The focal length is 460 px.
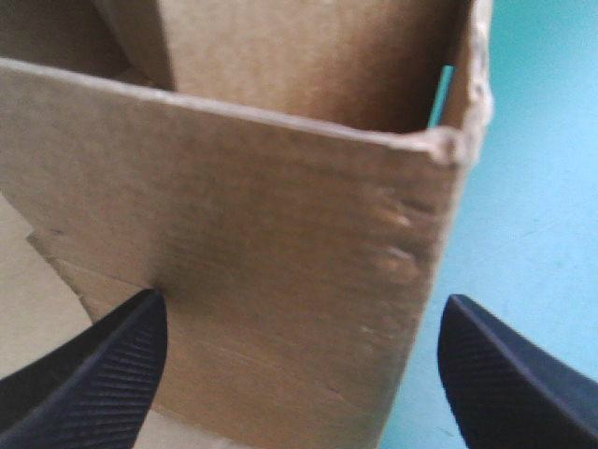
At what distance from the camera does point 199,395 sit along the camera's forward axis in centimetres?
17.8

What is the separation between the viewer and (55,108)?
8.5 cm

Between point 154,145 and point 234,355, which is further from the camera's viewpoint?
point 234,355

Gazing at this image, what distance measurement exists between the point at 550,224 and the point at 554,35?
16.0 centimetres

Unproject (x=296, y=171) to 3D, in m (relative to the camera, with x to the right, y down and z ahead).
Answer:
(0.000, -0.005, 0.075)

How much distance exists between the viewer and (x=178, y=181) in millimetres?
88

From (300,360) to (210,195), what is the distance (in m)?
0.060

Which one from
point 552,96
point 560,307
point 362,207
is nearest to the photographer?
point 362,207

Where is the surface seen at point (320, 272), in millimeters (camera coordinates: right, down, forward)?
(4, 14, 93)

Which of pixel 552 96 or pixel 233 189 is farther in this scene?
pixel 552 96

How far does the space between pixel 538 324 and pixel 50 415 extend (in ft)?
0.717

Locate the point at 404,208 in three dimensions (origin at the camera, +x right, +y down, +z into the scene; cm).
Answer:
(1.7, 0.1, 7.4)

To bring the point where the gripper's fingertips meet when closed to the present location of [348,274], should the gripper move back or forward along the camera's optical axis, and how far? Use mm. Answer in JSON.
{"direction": "back", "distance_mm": 32}

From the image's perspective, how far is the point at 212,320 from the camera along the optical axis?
0.126 metres

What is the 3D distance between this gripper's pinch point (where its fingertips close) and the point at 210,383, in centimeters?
6.1

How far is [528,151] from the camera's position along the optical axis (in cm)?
27.9

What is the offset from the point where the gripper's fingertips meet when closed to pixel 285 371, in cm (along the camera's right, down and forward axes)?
(-0.5, 1.7, 1.1)

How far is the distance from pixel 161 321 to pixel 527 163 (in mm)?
237

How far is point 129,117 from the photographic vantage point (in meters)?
0.079

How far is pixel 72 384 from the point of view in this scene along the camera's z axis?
76mm

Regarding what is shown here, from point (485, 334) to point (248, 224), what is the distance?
54 mm

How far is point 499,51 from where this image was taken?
12.93 inches

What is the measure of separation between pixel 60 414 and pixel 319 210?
0.051 m

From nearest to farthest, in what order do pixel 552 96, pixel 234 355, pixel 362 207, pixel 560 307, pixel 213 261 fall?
pixel 362 207
pixel 213 261
pixel 234 355
pixel 560 307
pixel 552 96

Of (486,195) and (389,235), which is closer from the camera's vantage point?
(389,235)

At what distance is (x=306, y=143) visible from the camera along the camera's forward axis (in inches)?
2.77

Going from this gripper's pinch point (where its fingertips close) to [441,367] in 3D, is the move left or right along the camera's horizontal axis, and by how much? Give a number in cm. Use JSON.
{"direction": "right", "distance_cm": 3.5}
